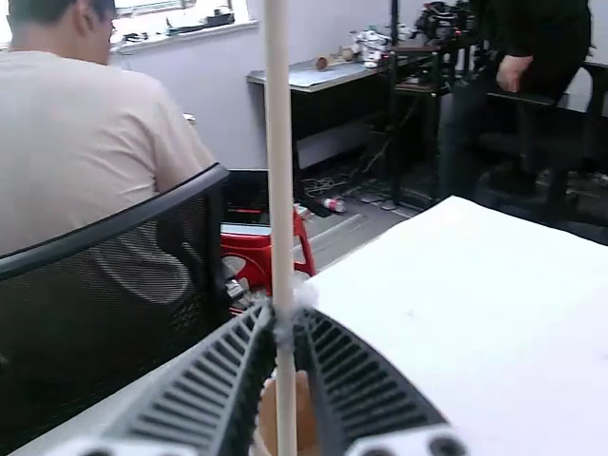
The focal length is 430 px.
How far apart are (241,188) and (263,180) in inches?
3.27

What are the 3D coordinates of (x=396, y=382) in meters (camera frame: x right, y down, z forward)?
(0.020, 0.033, 0.092)

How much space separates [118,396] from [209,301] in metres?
0.287

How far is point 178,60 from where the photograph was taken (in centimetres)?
199.7

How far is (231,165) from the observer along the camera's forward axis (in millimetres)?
2330

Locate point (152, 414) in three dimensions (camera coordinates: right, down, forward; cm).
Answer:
(-3.0, 3.6, 8.3)

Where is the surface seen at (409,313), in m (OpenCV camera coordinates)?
(0.135, 0.108, 0.551)

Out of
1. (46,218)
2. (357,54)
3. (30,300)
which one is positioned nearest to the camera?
(30,300)

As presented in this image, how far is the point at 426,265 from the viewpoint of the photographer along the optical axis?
2.070 feet

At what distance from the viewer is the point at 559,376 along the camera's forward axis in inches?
17.29

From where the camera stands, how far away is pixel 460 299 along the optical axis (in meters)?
0.557

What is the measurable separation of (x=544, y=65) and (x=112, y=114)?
1.445 meters

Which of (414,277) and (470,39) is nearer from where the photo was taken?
(414,277)

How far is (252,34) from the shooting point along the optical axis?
2.176 m

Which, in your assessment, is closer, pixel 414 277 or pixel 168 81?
pixel 414 277

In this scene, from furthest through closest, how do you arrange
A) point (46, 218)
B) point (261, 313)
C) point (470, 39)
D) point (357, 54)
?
point (357, 54) → point (470, 39) → point (46, 218) → point (261, 313)

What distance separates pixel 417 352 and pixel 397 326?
48mm

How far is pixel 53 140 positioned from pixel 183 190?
0.203 m

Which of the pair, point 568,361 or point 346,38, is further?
point 346,38

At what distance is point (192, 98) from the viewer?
2.091 m

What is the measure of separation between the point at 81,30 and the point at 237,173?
78.2 centimetres

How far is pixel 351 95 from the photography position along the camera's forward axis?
2.524 m

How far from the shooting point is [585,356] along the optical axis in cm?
45.5
